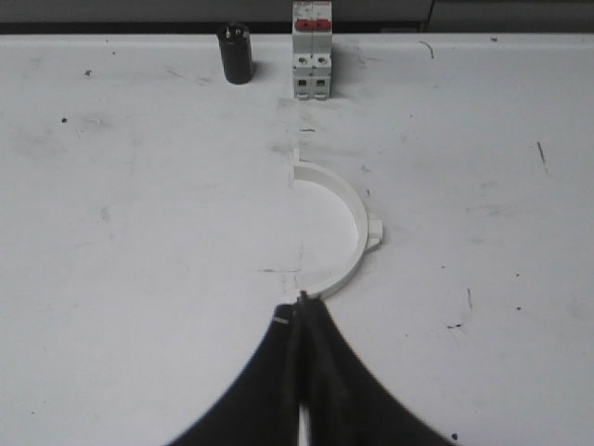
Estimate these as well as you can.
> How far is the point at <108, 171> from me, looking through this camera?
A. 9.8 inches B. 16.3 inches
B.
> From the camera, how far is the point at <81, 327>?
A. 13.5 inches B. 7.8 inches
A.
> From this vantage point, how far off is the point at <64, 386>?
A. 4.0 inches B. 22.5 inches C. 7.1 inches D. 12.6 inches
D.
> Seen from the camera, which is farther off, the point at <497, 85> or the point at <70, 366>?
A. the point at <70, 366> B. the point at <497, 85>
B.
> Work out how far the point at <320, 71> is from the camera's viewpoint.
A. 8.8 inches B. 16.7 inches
B.
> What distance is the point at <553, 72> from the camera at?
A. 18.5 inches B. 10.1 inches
A.
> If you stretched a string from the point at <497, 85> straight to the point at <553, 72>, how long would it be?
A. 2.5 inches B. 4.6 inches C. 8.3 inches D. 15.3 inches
A.
